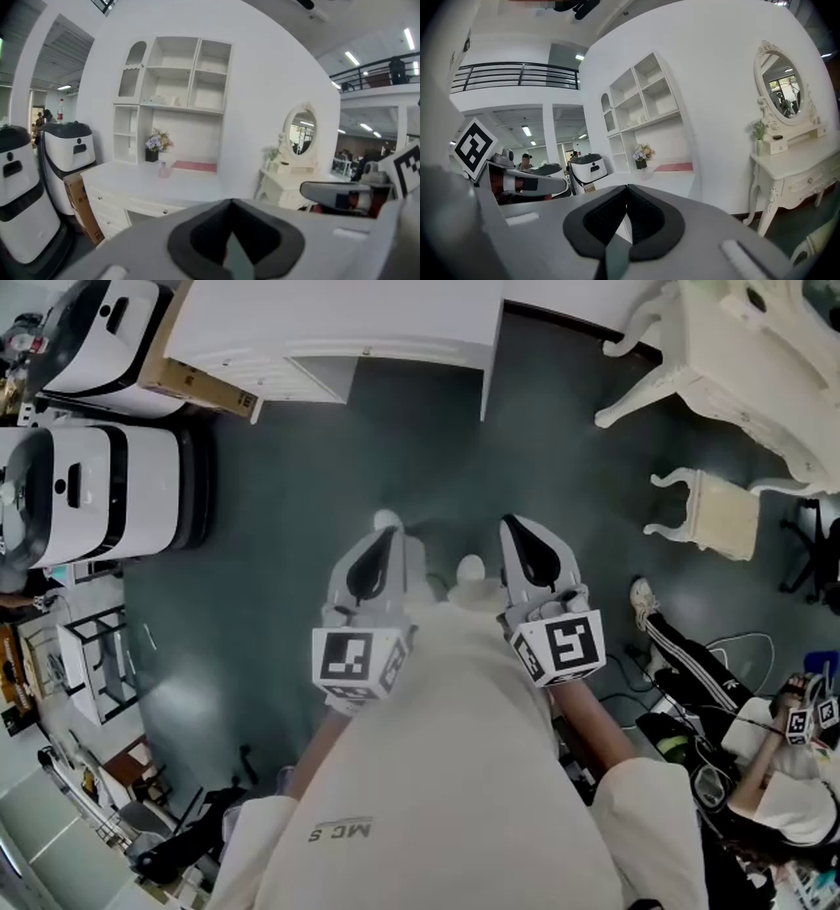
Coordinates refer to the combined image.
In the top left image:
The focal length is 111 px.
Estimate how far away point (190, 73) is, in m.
0.74
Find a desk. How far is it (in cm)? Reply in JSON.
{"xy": [132, 179], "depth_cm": 58.7}
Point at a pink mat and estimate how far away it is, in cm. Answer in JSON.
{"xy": [195, 167], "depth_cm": 93.6}
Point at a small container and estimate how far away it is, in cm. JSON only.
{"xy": [163, 170], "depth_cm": 69.7}
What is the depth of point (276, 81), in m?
1.07
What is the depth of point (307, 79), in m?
1.12
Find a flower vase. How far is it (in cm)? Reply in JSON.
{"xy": [154, 150], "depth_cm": 86.8}
